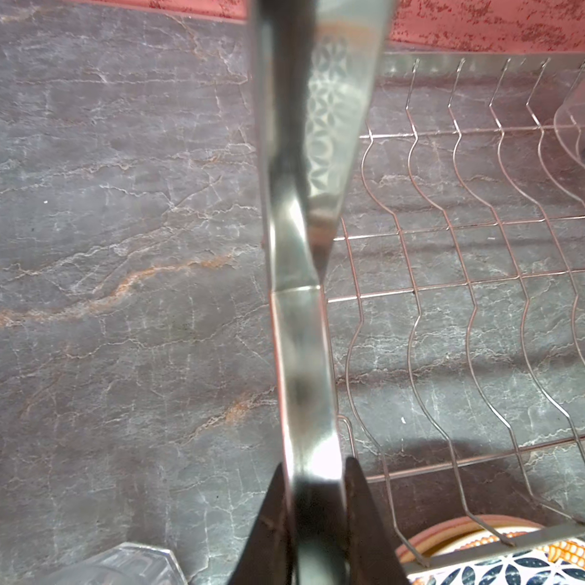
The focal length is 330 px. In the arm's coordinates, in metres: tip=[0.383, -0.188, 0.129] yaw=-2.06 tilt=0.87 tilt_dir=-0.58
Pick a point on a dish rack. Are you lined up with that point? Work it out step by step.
Dish rack: pixel (556, 336)
Spot straight below the gripper: (293, 459)
Offset right in the picture ≈ 0.199 m
Offset up in the picture ≈ 0.078 m
Picture right, in the arm's axes = (cos(yaw), sin(yaw)) = (cos(-2.06), sin(-2.06)) = (-0.470, -0.883)
Picture up, in the arm's axes = (-sin(yaw), cos(yaw)) = (0.883, -0.470)
Move = offset right × picture right + offset up × picture up = 0.199 × (-0.470, -0.883) + 0.078 × (0.883, -0.470) = (-0.025, -0.212) m
Goal = tip + move = (0.383, -0.188) + (-0.025, -0.212) = (0.358, -0.400) m
Length of the move = √((-0.025)² + (-0.212)²) = 0.213 m
Lined up (within 0.02 m)? 0.213 ≥ 0.02, so no
